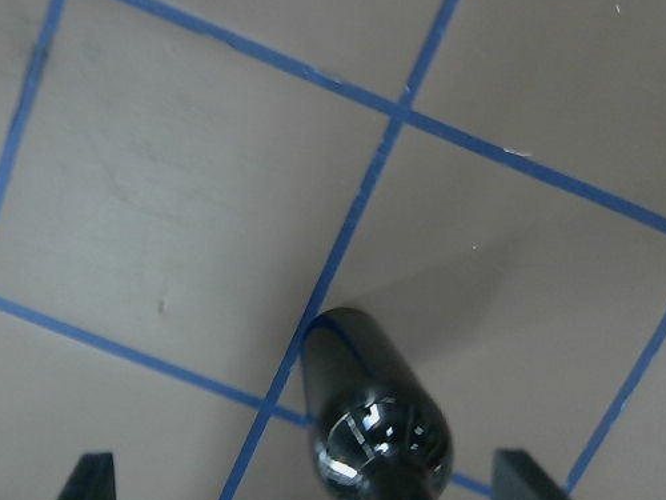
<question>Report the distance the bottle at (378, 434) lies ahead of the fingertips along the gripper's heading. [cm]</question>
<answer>13.3 cm</answer>
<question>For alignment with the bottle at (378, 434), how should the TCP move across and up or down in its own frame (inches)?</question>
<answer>right 1.9 in, down 1.9 in</answer>
